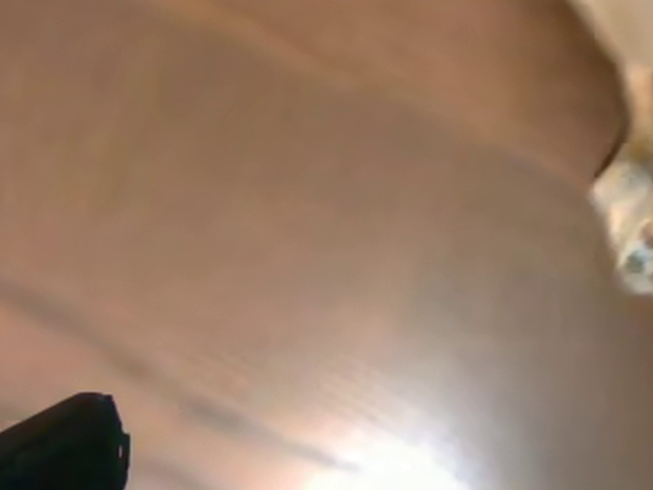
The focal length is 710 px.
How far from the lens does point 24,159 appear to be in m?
0.446

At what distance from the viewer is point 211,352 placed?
41.5 cm

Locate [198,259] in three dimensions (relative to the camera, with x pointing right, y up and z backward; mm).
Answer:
(-69, -7, -418)

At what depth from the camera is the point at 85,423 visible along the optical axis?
9.2 centimetres

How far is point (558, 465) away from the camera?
1.206 feet

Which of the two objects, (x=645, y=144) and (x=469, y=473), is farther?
(x=469, y=473)

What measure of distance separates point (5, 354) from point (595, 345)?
331 mm

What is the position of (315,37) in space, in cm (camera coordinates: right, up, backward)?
(-0.6, 12.0, -40.6)

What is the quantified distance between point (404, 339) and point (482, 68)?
0.157m

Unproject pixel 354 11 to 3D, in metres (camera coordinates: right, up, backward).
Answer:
(0.016, 0.135, -0.402)

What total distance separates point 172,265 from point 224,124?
0.085 meters

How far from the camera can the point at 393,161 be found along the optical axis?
39.3 centimetres

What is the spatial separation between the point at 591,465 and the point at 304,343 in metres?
0.167

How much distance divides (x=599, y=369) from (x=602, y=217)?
3.21 inches

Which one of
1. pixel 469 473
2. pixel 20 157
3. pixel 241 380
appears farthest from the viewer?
pixel 20 157

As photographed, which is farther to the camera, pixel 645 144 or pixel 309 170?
pixel 309 170

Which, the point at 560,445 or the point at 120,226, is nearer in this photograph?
the point at 560,445

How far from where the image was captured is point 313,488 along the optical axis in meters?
0.399

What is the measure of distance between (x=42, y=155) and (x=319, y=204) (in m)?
0.167

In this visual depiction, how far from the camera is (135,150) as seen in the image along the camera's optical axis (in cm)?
43.0

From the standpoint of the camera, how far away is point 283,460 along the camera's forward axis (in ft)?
1.324

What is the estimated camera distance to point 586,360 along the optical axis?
0.365 metres

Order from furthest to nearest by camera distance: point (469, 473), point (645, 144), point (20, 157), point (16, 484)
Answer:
point (20, 157), point (469, 473), point (645, 144), point (16, 484)
